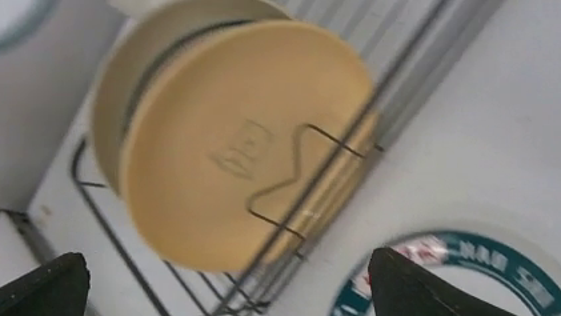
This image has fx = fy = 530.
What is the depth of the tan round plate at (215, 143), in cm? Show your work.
Physical size ≈ 18.1 cm
Edges: (150, 245), (307, 24)
Size in the image = sqrt((307 - 150)^2 + (245 - 24)^2) = 271 px
Depth = focal length * physical size / size in the image = 530 * 18.1 / 271 = 35.4 cm
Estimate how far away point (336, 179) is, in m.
0.41
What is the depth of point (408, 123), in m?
0.43
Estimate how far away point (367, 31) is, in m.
0.46
